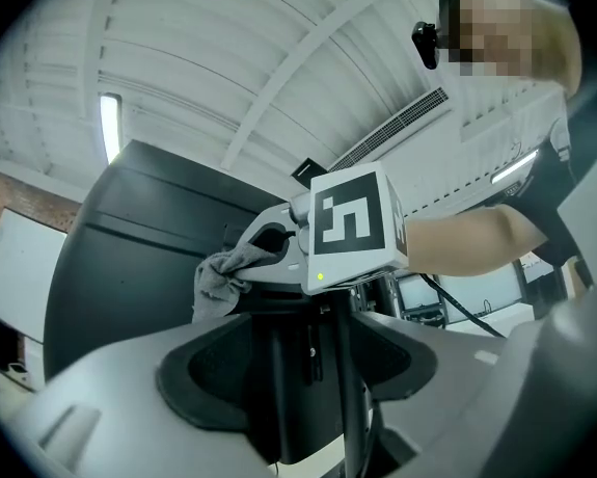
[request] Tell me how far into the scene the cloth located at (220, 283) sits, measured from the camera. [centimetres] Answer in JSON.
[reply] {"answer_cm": 17.5}
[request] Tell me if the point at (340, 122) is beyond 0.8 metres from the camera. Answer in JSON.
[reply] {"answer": true}
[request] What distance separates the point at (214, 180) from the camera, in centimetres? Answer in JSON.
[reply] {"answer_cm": 36.5}
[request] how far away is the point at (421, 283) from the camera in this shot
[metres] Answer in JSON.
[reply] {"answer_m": 2.928}
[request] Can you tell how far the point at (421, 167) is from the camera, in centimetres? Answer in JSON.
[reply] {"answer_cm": 147.0}
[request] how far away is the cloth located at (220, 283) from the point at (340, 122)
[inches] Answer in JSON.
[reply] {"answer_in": 68.2}
